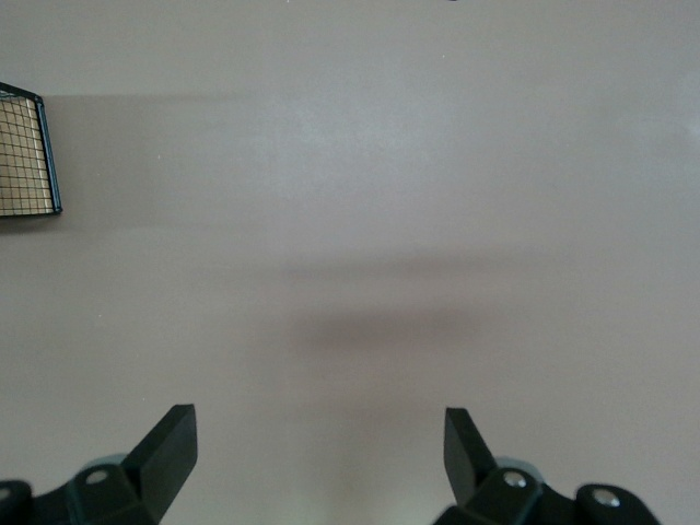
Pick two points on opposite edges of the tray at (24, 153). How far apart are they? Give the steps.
Physical span ≈ 15.7 cm
Opposite edges: (31, 93), (31, 214)
Apparent span = 214 − 93 = 121 px
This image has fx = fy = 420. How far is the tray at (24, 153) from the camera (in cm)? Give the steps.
Depth = focal length × physical span ÷ apparent span = 420 × 15.7 ÷ 121 = 54.5 cm
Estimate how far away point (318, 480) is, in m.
0.65
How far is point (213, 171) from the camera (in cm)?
57.1
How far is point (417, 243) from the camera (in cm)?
58.3
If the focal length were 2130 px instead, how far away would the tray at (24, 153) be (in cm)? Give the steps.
Depth = focal length × physical span ÷ apparent span = 2130 × 15.7 ÷ 121 = 276.4 cm
